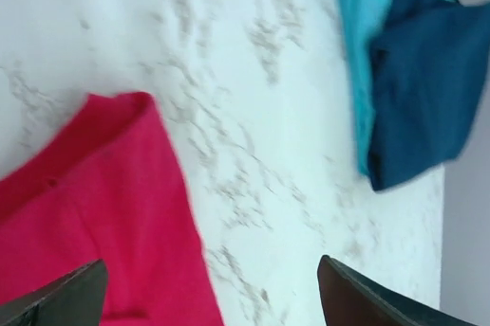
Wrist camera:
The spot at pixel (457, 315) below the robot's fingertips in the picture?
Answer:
yes
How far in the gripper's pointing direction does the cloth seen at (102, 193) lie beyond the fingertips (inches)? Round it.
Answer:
3 inches
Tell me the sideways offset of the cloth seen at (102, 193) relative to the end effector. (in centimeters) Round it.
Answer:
6 centimeters left
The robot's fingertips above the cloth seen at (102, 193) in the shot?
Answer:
no
